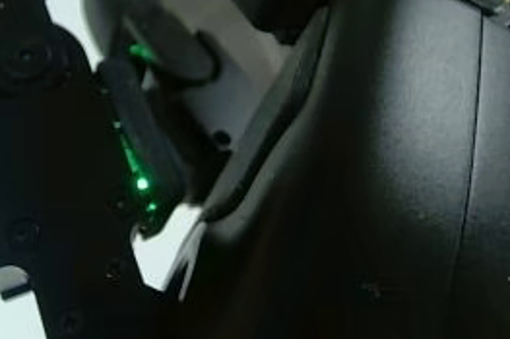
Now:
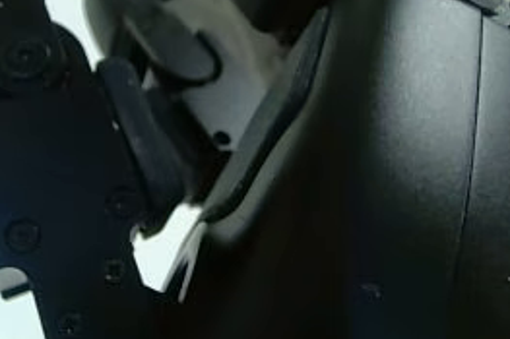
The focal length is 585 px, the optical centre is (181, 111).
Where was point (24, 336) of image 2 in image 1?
out of view
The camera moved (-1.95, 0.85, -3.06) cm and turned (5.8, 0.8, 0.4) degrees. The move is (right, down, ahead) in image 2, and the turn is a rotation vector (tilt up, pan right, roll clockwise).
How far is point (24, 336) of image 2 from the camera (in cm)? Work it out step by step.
Match in image 1: out of view, so can't triangulate
Depth by eye ~ 30.1 cm
